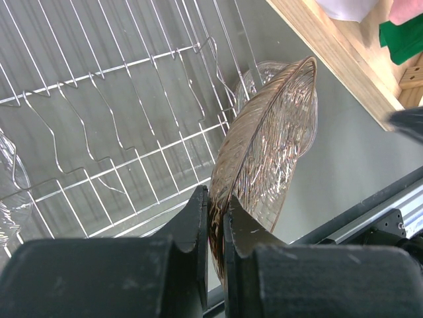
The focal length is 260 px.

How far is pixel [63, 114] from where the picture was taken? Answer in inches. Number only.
12.1

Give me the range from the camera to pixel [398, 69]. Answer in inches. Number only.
20.6

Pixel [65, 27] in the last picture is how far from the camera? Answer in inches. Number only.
12.0

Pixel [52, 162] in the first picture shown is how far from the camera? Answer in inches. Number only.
11.9

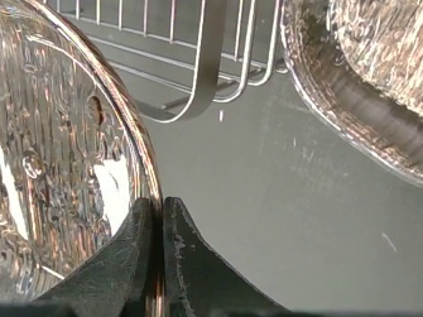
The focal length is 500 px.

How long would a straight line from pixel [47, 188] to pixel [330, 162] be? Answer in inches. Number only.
6.8

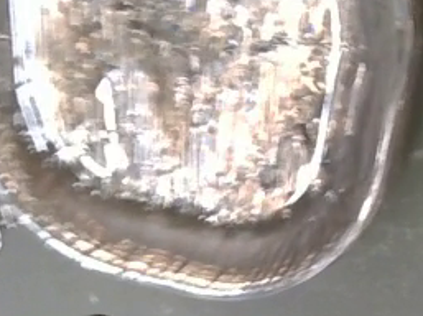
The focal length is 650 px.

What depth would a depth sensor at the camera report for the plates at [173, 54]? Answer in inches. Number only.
8.4

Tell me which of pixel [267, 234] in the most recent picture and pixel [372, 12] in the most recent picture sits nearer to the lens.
pixel [372, 12] in the most recent picture

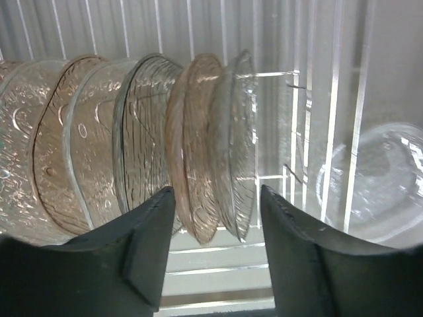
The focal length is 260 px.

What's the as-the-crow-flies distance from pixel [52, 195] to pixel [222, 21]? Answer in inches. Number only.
8.6

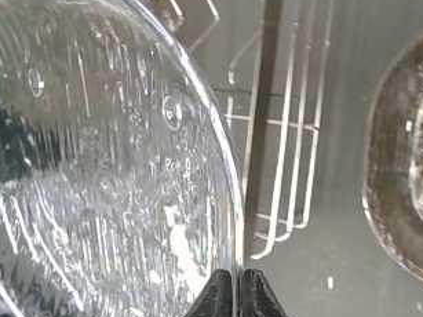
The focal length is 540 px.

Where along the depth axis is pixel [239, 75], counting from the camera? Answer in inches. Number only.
15.9

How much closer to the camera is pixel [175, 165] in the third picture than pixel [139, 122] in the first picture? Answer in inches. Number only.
4.6

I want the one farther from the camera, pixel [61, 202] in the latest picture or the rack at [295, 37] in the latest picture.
rack at [295, 37] in the latest picture

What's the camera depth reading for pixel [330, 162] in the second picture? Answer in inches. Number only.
11.6

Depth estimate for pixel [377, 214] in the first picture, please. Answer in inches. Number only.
20.1

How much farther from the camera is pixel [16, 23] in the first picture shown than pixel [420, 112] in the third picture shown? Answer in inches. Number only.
3.0

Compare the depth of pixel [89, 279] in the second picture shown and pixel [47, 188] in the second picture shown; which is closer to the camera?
pixel [89, 279] in the second picture shown

